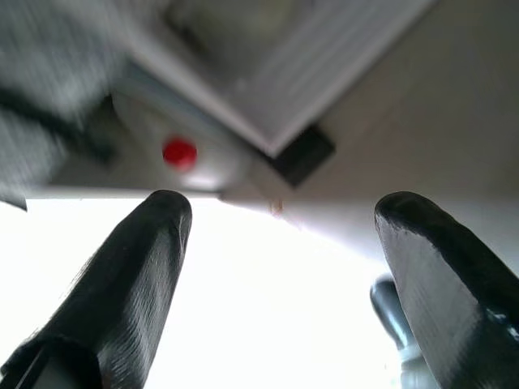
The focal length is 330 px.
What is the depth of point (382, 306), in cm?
59.7
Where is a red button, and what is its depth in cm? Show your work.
Position in the image: (179, 151)
Edge pixels: (164, 144), (194, 162)
Span in pixels = √((194 − 164)² + (162 − 144)²) = 35 px
True span ≈ 4.7 cm
Distance from the camera = focal length × true span / span in pixels = 330 × 4.7 / 35 = 44.3 cm
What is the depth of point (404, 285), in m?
0.09
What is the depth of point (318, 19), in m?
0.53
